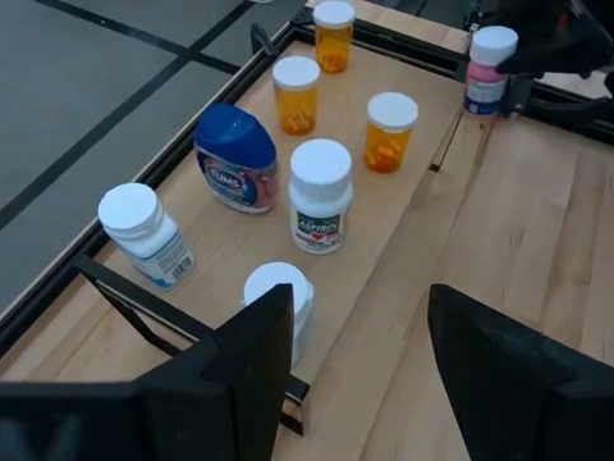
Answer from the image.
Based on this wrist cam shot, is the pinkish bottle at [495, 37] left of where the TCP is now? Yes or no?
no
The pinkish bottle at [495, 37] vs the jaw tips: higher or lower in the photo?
higher
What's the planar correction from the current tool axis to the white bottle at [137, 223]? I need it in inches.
5.4 in left; 1.2 in down
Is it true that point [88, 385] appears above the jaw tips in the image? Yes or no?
no
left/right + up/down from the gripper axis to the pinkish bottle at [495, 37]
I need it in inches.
5.4 in right; 3.7 in up
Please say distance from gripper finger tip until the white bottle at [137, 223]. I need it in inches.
8.5 in
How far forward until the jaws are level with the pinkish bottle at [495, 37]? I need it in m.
0.304 m
